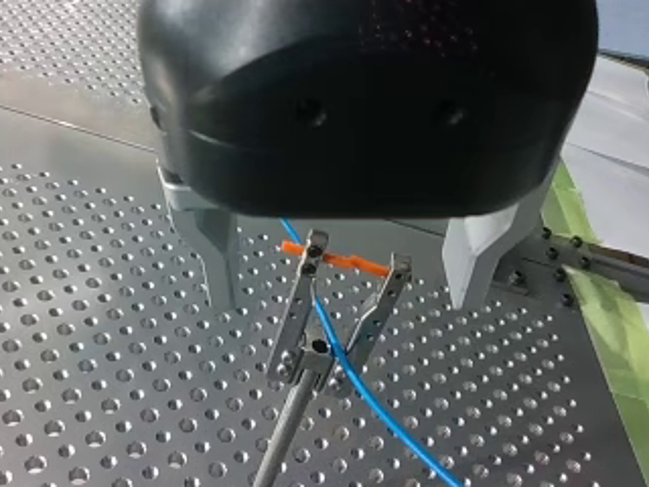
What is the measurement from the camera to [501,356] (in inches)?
16.47

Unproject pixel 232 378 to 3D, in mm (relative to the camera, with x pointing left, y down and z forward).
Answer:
(51, 75, 339)

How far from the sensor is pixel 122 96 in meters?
0.542

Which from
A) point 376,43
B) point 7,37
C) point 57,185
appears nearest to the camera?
point 376,43

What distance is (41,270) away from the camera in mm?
361

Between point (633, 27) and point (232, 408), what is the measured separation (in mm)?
1109

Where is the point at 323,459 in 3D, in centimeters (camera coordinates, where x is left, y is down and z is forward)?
(0.1, 11.2, 31.7)

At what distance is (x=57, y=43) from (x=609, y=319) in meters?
0.543

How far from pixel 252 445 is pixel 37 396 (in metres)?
0.109

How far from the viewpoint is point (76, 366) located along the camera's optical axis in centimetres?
31.7

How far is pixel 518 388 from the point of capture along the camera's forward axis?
399 millimetres

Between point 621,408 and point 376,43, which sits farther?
point 621,408

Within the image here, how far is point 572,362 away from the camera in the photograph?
0.434m

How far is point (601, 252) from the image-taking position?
568 millimetres

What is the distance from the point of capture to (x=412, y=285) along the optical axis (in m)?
0.451

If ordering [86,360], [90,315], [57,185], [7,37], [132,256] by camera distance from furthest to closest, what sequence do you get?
1. [7,37]
2. [57,185]
3. [132,256]
4. [90,315]
5. [86,360]

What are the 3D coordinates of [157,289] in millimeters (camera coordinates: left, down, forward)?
(103, 28, 376)

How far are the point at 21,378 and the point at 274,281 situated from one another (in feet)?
0.547

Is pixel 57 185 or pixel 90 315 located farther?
pixel 57 185

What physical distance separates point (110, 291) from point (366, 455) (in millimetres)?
176

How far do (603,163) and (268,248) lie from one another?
0.466m

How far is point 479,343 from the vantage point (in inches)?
16.54

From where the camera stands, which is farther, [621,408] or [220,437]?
[621,408]
